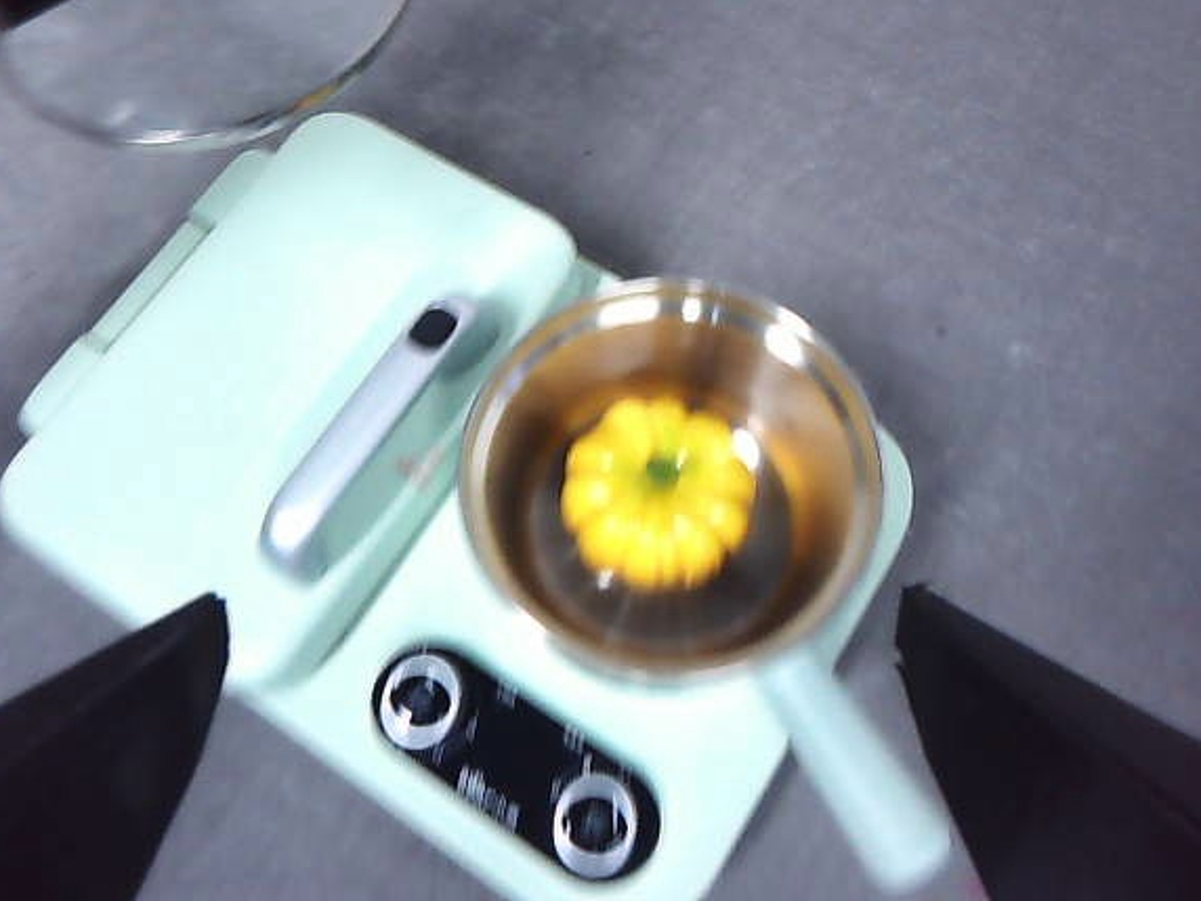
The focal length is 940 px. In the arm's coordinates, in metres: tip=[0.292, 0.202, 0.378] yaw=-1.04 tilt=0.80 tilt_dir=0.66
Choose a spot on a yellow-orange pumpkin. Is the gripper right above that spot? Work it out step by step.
Yellow-orange pumpkin: at (660, 486)
Spot straight below the gripper: (646, 758)
Error right in the image ≈ 0.011 m
Error up in the image ≈ 0.097 m
Image right, in the arm's axes = (cos(yaw), sin(yaw)) = (cos(-1.04), sin(-1.04)) = (0.506, -0.862)
Image up, in the arm's axes = (-sin(yaw), cos(yaw)) = (0.862, 0.506)
Move = error right × image right + error up × image up = 0.011 × (0.506, -0.862) + 0.097 × (0.862, 0.506) = (0.089, 0.040) m
Goal = tip + move = (0.292, 0.202) + (0.089, 0.040) = (0.381, 0.242) m
Length of the move = √(0.089² + 0.040²) = 0.098 m
Lined up (within 0.02 m)? 0.098 ≥ 0.02, so no
